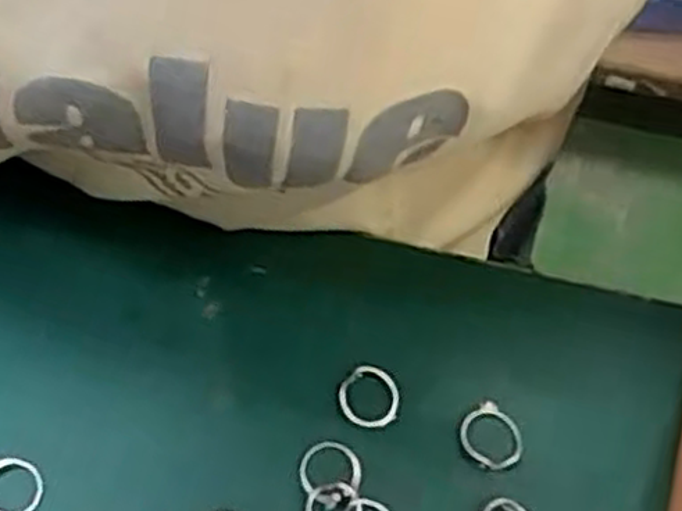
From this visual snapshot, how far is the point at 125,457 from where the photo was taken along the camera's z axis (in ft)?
1.162

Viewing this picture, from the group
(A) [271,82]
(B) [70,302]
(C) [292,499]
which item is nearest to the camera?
(A) [271,82]

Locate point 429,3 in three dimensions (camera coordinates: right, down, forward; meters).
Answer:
(0.021, -0.061, 0.241)

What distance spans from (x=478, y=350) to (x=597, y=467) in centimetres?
5.8

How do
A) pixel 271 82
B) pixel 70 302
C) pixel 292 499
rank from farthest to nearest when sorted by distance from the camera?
pixel 70 302 → pixel 292 499 → pixel 271 82

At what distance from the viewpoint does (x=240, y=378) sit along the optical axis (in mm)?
368

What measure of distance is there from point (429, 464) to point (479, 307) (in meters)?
0.065

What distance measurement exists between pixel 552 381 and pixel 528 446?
0.087 ft

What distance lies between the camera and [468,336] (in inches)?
14.77

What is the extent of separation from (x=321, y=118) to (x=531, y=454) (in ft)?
0.527

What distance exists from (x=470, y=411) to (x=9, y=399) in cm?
17.0

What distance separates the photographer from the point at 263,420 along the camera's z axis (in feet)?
1.183

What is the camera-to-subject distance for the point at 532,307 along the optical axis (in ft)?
1.250

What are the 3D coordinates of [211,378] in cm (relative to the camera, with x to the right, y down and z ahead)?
(-4.8, 4.6, 36.9)

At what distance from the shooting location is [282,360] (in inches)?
14.57

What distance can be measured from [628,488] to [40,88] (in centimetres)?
23.7

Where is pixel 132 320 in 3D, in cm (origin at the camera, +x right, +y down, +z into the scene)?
(-8.0, 2.5, 37.8)

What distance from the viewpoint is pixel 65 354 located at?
37.0cm

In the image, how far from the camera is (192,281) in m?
0.385

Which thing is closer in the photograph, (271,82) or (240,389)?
(271,82)

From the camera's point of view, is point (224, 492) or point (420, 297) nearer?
point (224, 492)

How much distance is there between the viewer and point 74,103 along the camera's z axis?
0.259m

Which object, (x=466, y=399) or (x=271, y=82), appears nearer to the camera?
(x=271, y=82)
